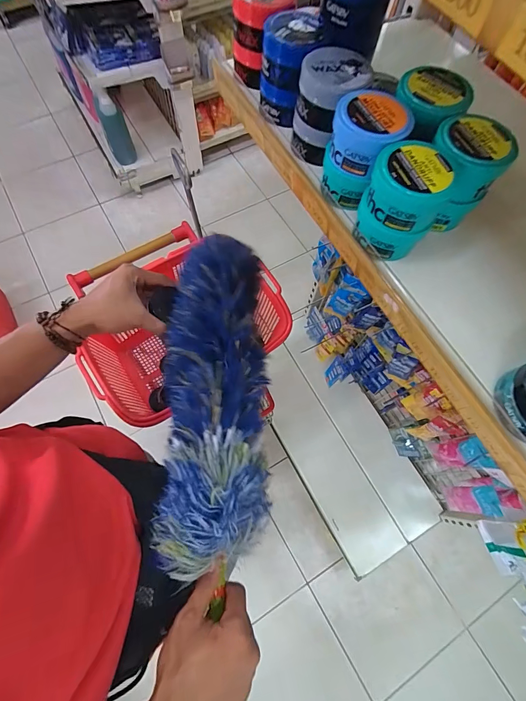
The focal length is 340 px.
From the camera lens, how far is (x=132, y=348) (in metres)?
0.879

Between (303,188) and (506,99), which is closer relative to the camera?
(303,188)

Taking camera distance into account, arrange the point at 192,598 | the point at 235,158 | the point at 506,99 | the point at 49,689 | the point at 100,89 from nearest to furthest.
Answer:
the point at 49,689 → the point at 192,598 → the point at 506,99 → the point at 100,89 → the point at 235,158

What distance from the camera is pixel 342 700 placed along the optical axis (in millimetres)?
1135

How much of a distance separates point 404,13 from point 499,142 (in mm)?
432

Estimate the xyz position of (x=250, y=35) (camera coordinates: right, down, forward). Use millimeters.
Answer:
(-14, -352, 378)

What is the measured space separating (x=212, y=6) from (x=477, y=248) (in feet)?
5.879

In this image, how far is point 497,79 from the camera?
1.672ft

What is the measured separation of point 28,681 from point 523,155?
84.0cm

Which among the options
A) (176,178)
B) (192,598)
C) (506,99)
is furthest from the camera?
(176,178)

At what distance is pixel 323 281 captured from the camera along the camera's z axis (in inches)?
40.04

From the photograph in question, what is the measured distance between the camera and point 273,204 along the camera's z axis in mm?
2076

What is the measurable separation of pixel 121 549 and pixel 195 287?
12.12 inches

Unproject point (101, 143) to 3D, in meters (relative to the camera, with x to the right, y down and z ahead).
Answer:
(-0.977, -1.256, 2.051)

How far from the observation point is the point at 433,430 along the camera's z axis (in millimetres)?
776

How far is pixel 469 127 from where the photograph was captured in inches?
11.66

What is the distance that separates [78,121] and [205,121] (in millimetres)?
802

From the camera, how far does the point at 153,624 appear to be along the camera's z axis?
40.8cm

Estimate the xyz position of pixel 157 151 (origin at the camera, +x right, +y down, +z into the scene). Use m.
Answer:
(-0.607, -1.143, 1.946)

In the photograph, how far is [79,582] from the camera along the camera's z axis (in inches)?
11.66

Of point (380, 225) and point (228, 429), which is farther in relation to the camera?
point (228, 429)

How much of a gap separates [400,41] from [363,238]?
438 mm

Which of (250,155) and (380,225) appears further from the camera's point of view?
(250,155)
